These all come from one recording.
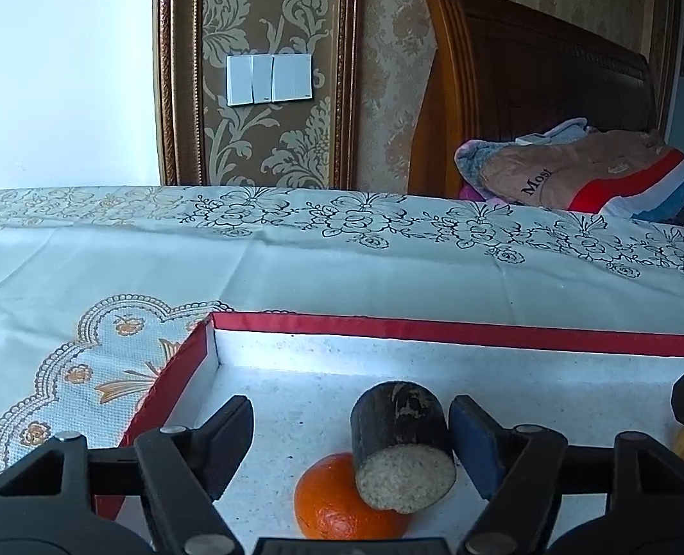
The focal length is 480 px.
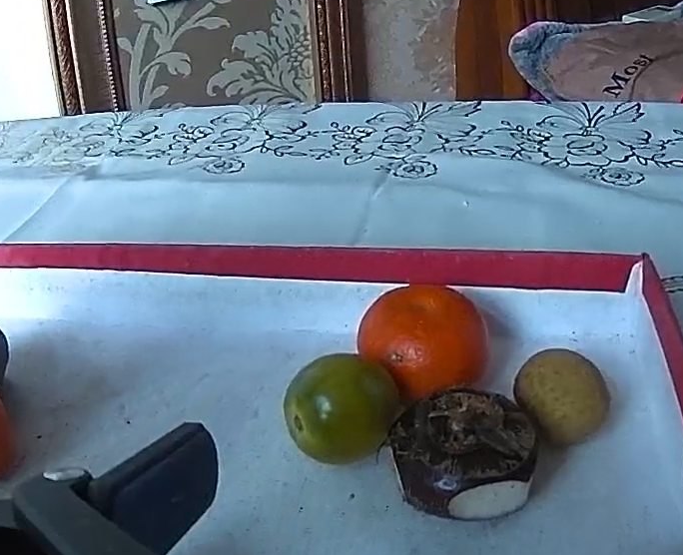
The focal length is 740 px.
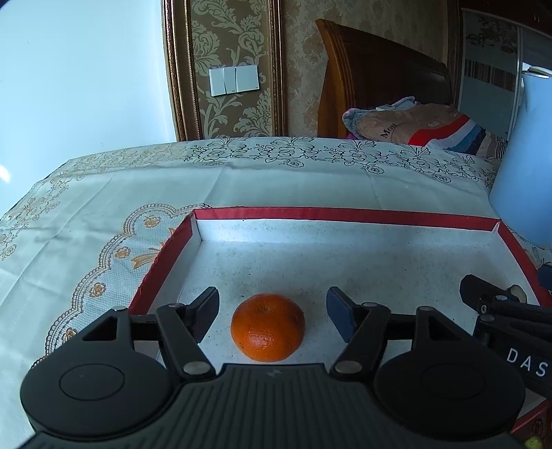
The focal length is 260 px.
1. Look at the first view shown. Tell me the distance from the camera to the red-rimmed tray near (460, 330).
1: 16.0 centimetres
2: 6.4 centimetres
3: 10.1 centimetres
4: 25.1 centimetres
4
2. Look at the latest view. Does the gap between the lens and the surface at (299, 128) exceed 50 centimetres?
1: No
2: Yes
2
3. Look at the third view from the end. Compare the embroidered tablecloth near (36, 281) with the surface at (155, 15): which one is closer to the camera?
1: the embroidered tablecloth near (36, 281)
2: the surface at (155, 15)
1
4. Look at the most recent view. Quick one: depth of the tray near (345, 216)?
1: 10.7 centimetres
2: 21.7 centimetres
2
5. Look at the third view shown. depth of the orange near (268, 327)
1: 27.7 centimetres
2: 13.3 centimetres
2
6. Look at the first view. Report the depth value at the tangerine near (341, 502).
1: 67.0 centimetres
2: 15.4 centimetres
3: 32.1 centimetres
2
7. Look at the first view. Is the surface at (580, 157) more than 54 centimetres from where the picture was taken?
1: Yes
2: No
1
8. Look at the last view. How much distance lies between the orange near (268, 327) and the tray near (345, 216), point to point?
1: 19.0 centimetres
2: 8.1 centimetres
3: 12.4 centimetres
3
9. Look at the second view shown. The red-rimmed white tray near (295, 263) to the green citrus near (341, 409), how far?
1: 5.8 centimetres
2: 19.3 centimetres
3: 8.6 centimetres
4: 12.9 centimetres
3
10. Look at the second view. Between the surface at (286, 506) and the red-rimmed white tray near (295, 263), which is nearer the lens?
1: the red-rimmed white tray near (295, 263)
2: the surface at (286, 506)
2
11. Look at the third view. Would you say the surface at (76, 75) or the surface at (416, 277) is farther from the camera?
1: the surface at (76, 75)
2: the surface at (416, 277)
1
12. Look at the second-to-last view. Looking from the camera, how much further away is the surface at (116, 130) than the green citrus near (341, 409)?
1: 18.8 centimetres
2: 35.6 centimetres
2
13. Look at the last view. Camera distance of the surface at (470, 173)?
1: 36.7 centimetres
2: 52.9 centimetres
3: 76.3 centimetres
1
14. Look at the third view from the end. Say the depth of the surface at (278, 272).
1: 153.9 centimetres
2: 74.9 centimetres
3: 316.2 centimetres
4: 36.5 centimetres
4
